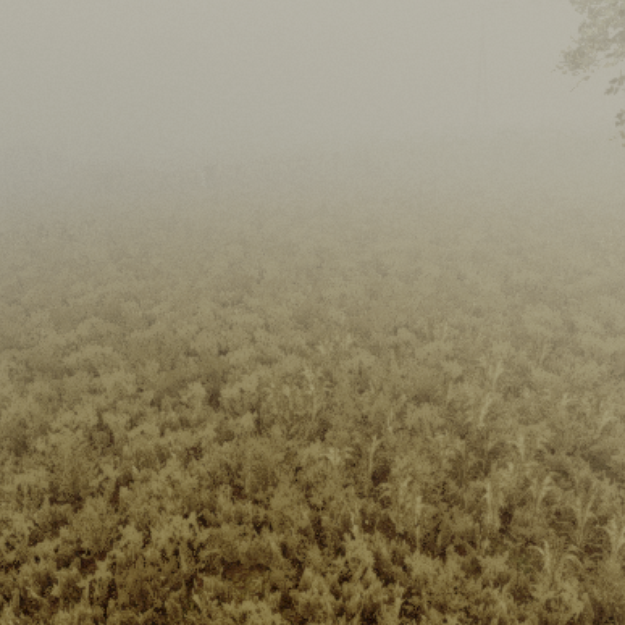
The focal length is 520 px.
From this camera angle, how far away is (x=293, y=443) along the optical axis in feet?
22.3

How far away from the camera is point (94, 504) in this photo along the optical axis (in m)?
6.28

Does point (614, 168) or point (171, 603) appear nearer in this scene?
point (171, 603)

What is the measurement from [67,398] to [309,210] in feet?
51.3

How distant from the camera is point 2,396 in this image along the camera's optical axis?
872 cm

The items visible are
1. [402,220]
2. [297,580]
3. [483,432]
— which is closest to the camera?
[297,580]

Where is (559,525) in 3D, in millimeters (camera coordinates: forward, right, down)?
(6187, 2757, 2411)

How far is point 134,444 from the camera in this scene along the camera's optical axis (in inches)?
280

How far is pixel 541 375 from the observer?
27.5 ft

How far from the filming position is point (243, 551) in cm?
557

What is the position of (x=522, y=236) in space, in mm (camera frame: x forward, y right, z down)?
(16612, 6312, -2327)

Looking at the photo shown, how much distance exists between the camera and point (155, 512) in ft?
19.3

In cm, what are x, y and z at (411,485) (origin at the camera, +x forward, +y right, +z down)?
(589, 107, 192)

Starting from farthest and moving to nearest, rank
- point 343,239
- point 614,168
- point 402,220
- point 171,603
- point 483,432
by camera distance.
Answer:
point 614,168
point 402,220
point 343,239
point 483,432
point 171,603

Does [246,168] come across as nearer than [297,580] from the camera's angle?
No

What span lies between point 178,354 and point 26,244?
43.9 ft

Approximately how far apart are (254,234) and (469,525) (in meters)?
14.9

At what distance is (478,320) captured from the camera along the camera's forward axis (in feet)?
36.4

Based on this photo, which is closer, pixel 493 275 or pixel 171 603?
pixel 171 603

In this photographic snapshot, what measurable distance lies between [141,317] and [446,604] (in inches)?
376

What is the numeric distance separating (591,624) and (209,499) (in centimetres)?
410
